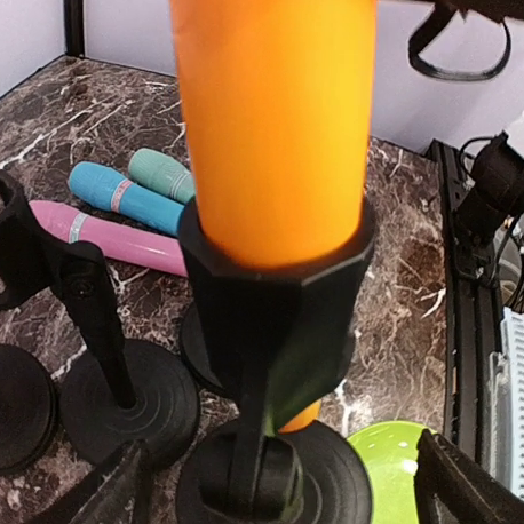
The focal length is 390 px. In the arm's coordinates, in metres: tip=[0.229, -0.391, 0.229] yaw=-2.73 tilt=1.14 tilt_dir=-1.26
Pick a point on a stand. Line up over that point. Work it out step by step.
Stand: pixel (128, 391)
Spot straight below the gripper: (220, 507)
Error right in the picture ≈ -0.072 m
Error up in the picture ≈ 0.068 m
Picture right, in the arm's axes = (cos(yaw), sin(yaw)) = (cos(-2.73), sin(-2.73)) = (-0.916, -0.400)
Picture up, in the arm's axes = (-sin(yaw), cos(yaw)) = (0.400, -0.916)
Move = error right × picture right + error up × picture up = -0.072 × (-0.916, -0.400) + 0.068 × (0.400, -0.916) = (0.093, -0.033) m
Target = tip + move = (0.229, -0.391) + (0.093, -0.033) = (0.322, -0.424) m
Distance to move = √(0.093² + (-0.033)²) = 0.099 m
Already lined up (within 0.02 m)? 0.099 ≥ 0.02, so no
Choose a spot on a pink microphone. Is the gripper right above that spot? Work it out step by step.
Pink microphone: pixel (128, 245)
Spot straight below the gripper: (220, 507)
Error right in the picture ≈ -0.103 m
Error up in the picture ≈ 0.212 m
Picture right, in the arm's axes = (cos(yaw), sin(yaw)) = (cos(-2.73), sin(-2.73)) = (-0.916, -0.400)
Picture up, in the arm's axes = (-sin(yaw), cos(yaw)) = (0.400, -0.916)
Move = error right × picture right + error up × picture up = -0.103 × (-0.916, -0.400) + 0.212 × (0.400, -0.916) = (0.179, -0.153) m
Target = tip + move = (0.229, -0.391) + (0.179, -0.153) = (0.408, -0.544) m
Distance to move = √(0.179² + (-0.153)²) = 0.235 m
Lined up (within 0.02 m)? 0.235 ≥ 0.02, so no
